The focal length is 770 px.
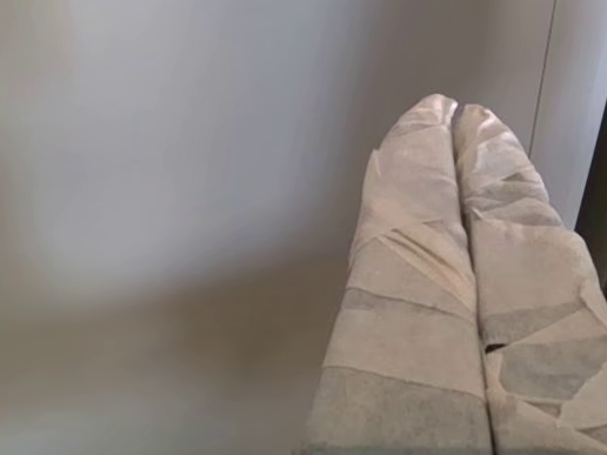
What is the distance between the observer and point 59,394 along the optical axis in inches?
22.83

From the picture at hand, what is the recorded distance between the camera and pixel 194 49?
403 millimetres

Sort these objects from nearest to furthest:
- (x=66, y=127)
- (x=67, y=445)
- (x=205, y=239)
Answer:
(x=66, y=127), (x=205, y=239), (x=67, y=445)

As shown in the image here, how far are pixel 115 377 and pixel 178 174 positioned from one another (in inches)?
7.77

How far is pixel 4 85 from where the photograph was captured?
384 millimetres

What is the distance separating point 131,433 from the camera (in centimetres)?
65.6

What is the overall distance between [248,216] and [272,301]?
0.104 meters

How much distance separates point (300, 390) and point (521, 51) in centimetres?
37.0

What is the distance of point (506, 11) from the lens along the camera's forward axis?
1.493 ft

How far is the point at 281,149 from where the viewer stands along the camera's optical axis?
1.555 feet

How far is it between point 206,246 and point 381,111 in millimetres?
145

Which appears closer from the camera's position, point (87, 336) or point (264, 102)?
point (264, 102)

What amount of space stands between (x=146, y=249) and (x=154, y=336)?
93mm

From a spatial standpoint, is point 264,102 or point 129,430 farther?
point 129,430

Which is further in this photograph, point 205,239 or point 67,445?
point 67,445

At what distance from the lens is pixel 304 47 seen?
42.3 cm

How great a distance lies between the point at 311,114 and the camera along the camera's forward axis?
0.461m

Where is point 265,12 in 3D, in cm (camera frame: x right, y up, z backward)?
(-2.1, 11.2, -39.8)

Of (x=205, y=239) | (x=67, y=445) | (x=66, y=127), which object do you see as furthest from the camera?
(x=67, y=445)

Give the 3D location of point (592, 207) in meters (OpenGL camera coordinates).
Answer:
(0.262, 0.019, -0.687)

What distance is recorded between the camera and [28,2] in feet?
1.171

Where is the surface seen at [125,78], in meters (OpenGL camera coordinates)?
(-0.091, 0.077, -0.403)

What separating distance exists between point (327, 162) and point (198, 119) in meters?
0.098
